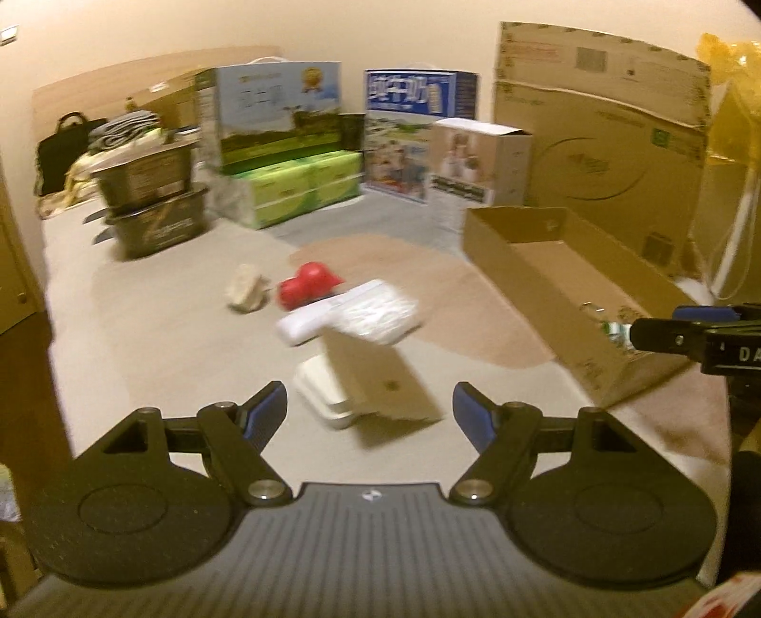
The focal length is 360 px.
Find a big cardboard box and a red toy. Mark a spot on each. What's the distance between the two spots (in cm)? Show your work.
Big cardboard box: pixel (553, 262), depth ≈ 49.3 cm
Red toy: pixel (313, 282), depth ≈ 38.5 cm
Offset across the image ≈ 34.5 cm
Depth offset = 49.3 - 38.5 = 10.8 cm
Straight-line distance = sqrt(offset across the image^2 + depth offset^2) = sqrt(34.5^2 + 10.8^2) = 36.2 cm
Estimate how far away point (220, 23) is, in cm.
124.7
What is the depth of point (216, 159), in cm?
55.4
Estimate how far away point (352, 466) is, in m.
0.236
